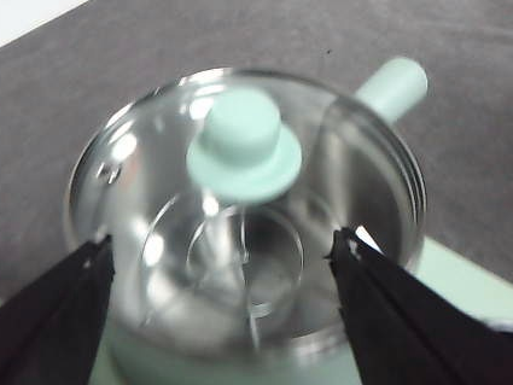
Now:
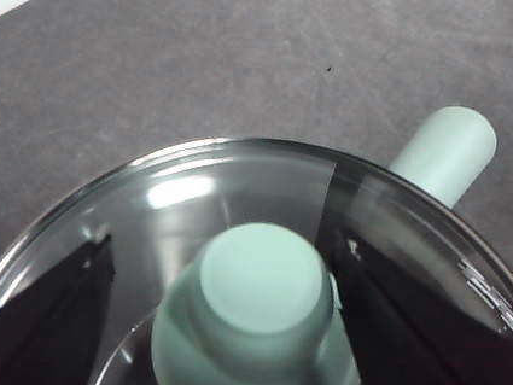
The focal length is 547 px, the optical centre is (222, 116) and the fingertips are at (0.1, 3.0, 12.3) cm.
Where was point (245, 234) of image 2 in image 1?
[234, 97]
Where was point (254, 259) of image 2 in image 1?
[242, 111]
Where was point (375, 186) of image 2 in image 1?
[330, 98]
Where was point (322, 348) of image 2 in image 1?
[278, 148]
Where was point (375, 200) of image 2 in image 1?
[331, 109]
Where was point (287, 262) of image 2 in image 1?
[259, 112]
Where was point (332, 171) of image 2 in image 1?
[305, 91]
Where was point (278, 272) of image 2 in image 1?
[254, 117]
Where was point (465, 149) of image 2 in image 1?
[403, 85]
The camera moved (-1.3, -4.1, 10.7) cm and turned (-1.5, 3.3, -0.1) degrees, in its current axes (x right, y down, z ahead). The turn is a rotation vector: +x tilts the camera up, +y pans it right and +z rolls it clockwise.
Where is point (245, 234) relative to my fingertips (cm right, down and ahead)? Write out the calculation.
Match in image 1: (234, 97)
Lens distortion: small
With the camera's turn undone = (234, 97) rotated by (1.5, -3.3, 0.1) degrees = (203, 83)
Shift in y = 83 - 234 = -151 px
Pixels from centre = 83 - 116 = -33 px
Depth = (focal length × move down - pixels from centre × move ahead) / shift = (547 × (-4.1) - (-33) × 10.7) / (-151) = (-2242.7 - (-353.1)) / (-151) = -1889.6 / (-151) = 12.5 cm
Right of the camera = (x - centre x) × depth / focal length = (245 - 222) × 12.5 / 547 = 0.5 cm
Down from the camera = (y - centre y) × depth / focal length = (234 - 116) × 12.5 / 547 = 2.7 cm
From the fingertips = (right, down, depth) - fingertips = (0.5, 2.7, 12.5) - (0.1, 3.0, 12.3) = (0.4, -0.3, 0.2) cm
Would closing now pinch that exact spot? yes
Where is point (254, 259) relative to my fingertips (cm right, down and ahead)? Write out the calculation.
Match in image 1: (242, 111)
Lens distortion: small
With the camera's turn undone = (242, 111) rotated by (1.5, -3.3, 0.1) degrees = (211, 97)
Shift in y = 97 - 259 = -162 px
Pixels from centre = 97 - 116 = -19 px
Depth = (focal length × move down - pixels from centre × move ahead) / shift = (547 × (-4.1) - (-19) × 10.7) / (-162) = (-2242.7 - (-203.3)) / (-162) = -2039.4 / (-162) = 12.6 cm
Right of the camera = (x - centre x) × depth / focal length = (254 - 222) × 12.6 / 547 = 0.7 cm
Down from the camera = (y - centre y) × depth / focal length = (259 - 116) × 12.6 / 547 = 3.3 cm
From the fingertips = (right, down, depth) - fingertips = (0.7, 3.3, 12.6) - (0.1, 3.0, 12.3) = (0.6, 0.3, 0.3) cm
Would closing now pinch that exact spot? yes
